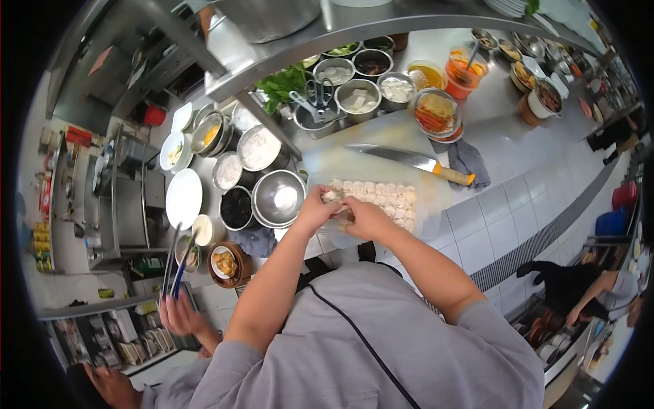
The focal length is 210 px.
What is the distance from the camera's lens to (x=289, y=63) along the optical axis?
255mm

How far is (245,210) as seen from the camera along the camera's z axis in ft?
1.924

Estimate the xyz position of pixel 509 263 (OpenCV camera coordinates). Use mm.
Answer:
(1409, 508, 1236)

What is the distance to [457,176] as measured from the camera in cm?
55.0

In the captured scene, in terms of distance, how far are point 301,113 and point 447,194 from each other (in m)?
0.526

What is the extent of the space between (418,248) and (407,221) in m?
0.156

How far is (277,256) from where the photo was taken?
40.3cm

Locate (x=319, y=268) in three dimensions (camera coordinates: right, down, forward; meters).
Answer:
(-0.130, 0.465, 1.421)

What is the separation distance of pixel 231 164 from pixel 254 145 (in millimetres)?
125

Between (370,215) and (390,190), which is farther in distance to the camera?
(390,190)

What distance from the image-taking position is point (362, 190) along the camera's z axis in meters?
0.582

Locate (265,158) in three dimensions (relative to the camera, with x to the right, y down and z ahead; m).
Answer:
(-0.236, -0.143, 0.652)

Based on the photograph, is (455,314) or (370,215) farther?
(370,215)

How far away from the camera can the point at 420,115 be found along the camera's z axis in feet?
1.825

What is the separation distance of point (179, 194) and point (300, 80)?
26.01 inches

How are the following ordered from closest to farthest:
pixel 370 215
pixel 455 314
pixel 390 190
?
1. pixel 455 314
2. pixel 370 215
3. pixel 390 190

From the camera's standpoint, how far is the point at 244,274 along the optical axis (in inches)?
24.47

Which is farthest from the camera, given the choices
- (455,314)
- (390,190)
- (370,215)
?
(390,190)

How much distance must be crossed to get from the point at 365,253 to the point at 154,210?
2.065 meters

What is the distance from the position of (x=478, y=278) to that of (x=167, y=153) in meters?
2.201

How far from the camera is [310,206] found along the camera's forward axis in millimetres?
474

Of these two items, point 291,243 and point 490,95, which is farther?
point 490,95

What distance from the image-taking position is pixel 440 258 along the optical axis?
386 mm
